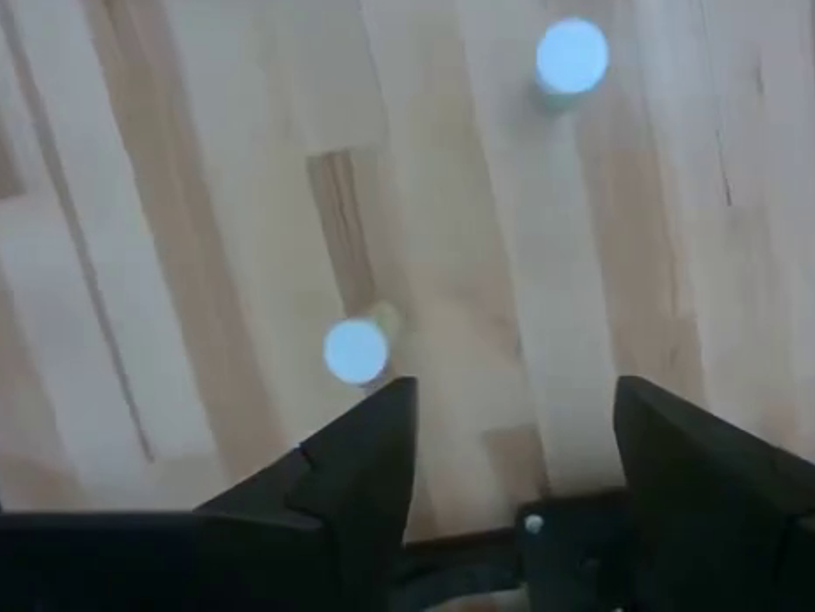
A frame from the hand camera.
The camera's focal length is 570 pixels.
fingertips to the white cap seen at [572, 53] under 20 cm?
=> Yes.
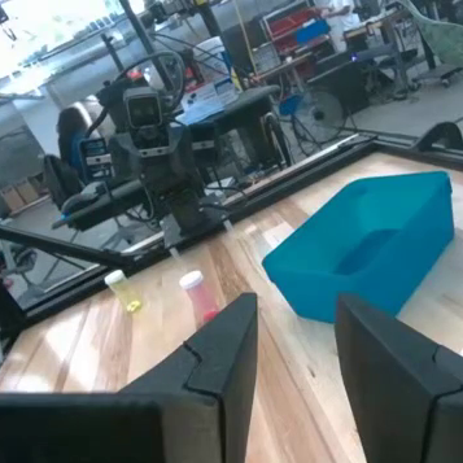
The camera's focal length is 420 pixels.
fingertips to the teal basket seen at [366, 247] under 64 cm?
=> Yes.
